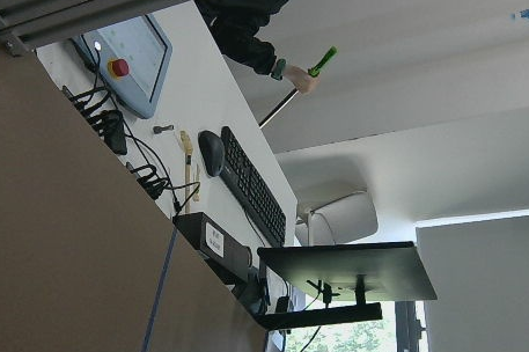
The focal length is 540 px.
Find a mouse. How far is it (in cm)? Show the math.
Position in the image: (210, 141)
Opposite edges: (207, 131), (219, 174)
Apparent size = √((219 − 207)² + (174 − 131)²) = 45 px
Actual size ≈ 10.2 cm
Depth = focal length × actual size / apparent size = 540 × 10.2 / 45 = 122.4 cm
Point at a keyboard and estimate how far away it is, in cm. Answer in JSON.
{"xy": [240, 176], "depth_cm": 138.9}
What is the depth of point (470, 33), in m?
2.31
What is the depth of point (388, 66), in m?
2.52
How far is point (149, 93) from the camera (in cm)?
100.4
